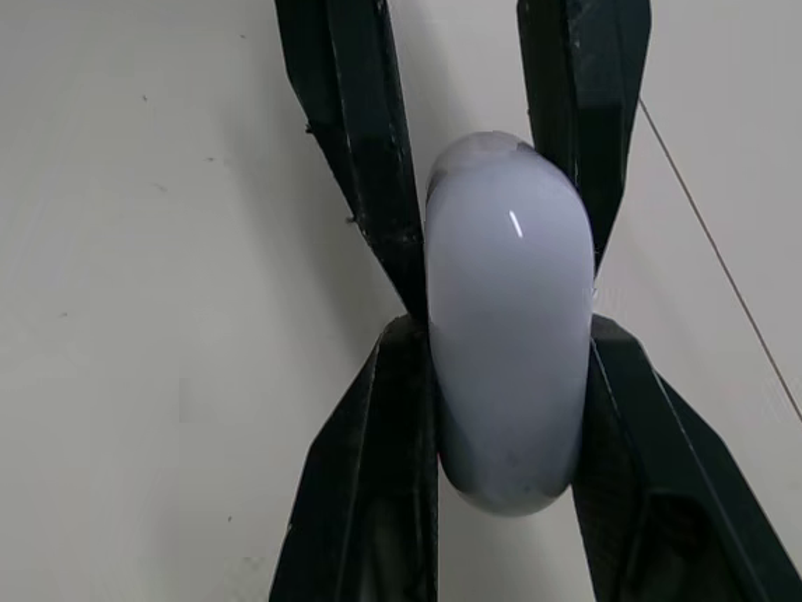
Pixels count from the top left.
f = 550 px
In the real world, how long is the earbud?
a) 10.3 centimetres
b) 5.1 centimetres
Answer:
b) 5.1 centimetres
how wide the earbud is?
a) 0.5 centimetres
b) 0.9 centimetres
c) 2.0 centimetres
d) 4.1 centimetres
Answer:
c) 2.0 centimetres
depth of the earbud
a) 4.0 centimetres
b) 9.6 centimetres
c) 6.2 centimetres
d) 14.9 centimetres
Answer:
c) 6.2 centimetres
